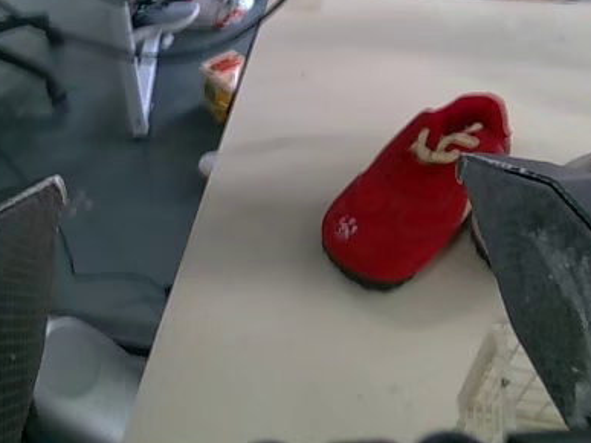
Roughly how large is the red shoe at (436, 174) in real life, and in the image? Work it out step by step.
Actual size: about 15.0 cm
Edges: (343, 271), (503, 105)
Size in pixels = sqrt((503 - 343)^2 + (271 - 105)^2) = 231 px
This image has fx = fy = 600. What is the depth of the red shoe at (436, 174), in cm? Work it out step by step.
Depth = focal length * actual size / size in pixels = 600 * 15.0 / 231 = 39.0 cm
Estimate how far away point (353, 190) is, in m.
0.385
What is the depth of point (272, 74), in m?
0.577
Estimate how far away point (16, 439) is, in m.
0.076
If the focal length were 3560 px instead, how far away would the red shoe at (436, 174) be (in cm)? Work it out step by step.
Depth = focal length * actual size / size in pixels = 3560 * 15.0 / 231 = 231.2 cm
